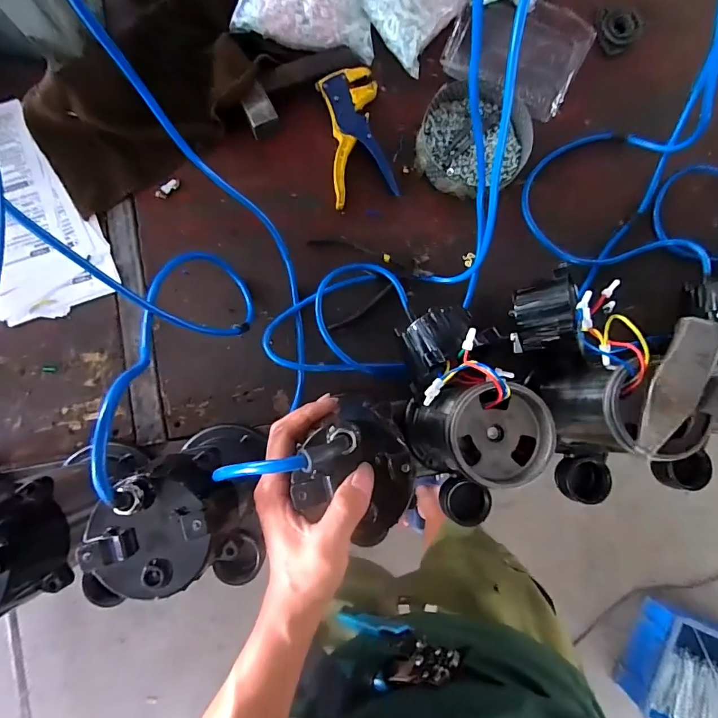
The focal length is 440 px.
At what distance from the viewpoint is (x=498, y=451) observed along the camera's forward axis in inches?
15.09

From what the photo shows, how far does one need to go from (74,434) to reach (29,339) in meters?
0.129

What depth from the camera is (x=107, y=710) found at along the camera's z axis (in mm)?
1278

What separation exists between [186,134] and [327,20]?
22.5cm

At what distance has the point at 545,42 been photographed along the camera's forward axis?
0.616 meters

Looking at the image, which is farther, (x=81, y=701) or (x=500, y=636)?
(x=81, y=701)

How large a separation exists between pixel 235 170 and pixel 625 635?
1.741 metres

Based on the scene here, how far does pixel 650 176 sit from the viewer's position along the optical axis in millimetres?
586

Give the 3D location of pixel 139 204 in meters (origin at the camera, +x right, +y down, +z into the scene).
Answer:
(-0.273, -0.193, 0.545)

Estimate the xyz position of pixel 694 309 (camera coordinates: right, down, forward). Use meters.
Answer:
(0.375, -0.056, 0.491)

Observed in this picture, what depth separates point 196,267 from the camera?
56.1 cm

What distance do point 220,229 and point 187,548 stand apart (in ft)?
1.304

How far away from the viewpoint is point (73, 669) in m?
1.241

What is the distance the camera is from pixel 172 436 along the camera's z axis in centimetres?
53.1

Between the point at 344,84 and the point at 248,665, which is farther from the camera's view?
the point at 344,84

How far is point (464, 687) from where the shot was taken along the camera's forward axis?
0.342 meters

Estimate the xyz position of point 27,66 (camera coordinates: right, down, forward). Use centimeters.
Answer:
(-44.1, -38.9, 58.4)

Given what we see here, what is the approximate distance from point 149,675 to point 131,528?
1429 mm

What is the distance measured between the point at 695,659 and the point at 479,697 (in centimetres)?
153.2

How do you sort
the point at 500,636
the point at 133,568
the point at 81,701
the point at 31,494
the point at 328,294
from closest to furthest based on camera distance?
the point at 133,568
the point at 31,494
the point at 500,636
the point at 328,294
the point at 81,701

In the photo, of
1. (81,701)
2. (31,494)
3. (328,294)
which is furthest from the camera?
(81,701)

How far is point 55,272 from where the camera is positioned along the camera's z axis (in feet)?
1.829

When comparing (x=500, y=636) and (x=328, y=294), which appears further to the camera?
(x=328, y=294)
